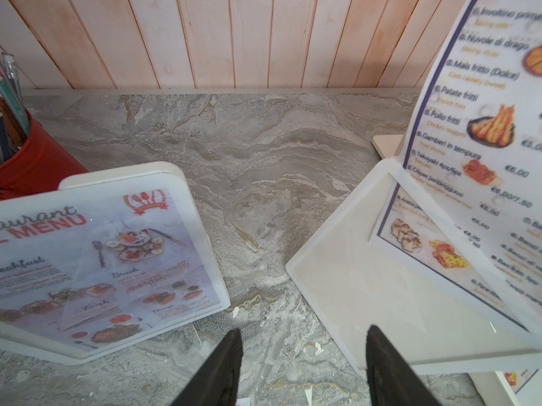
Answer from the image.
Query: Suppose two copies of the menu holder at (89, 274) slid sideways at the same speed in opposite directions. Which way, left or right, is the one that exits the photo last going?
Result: right
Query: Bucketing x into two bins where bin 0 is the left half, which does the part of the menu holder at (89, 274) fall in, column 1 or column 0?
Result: column 0
